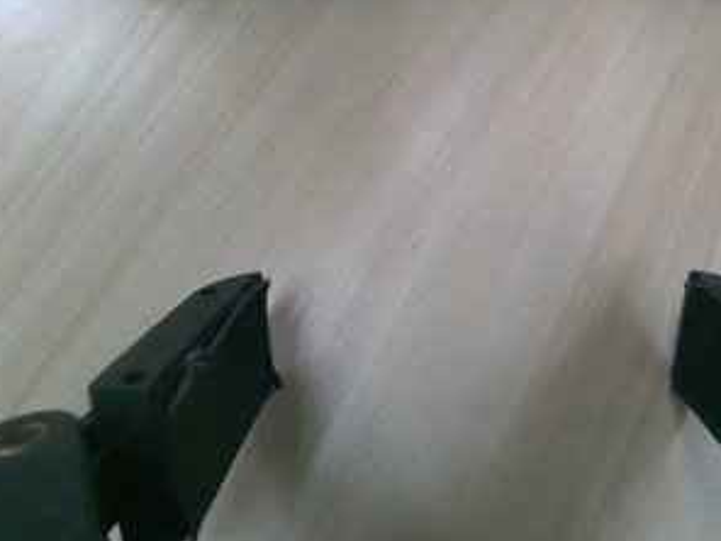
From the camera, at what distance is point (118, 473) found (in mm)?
66

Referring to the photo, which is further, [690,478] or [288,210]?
[288,210]

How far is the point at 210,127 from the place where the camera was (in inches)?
4.81

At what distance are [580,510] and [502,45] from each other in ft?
0.328

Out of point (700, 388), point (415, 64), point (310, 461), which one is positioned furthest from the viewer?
point (415, 64)

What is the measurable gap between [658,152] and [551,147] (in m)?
0.023

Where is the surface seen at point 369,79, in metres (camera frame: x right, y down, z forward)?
(0.002, -0.044, 0.121)

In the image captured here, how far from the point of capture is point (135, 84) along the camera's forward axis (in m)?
0.128

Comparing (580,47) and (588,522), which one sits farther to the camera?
(580,47)

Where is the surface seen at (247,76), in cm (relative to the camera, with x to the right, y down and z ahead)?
(-2.6, -4.5, 12.5)

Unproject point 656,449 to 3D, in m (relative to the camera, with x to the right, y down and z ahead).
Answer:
(0.055, 0.034, 0.093)

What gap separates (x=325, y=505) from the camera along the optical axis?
0.097m

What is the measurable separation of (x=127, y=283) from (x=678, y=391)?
112 mm

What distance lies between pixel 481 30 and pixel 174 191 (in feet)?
0.258

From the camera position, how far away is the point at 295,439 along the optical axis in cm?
10.1

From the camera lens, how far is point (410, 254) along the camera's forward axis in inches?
4.25

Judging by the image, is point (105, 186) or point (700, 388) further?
point (105, 186)

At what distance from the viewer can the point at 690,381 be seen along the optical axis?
8.4 cm

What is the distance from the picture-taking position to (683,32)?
0.376 feet

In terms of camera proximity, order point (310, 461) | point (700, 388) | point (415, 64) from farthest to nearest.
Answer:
1. point (415, 64)
2. point (310, 461)
3. point (700, 388)

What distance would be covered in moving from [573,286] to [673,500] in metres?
0.043

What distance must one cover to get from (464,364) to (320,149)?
56 mm

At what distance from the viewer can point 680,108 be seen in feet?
0.357
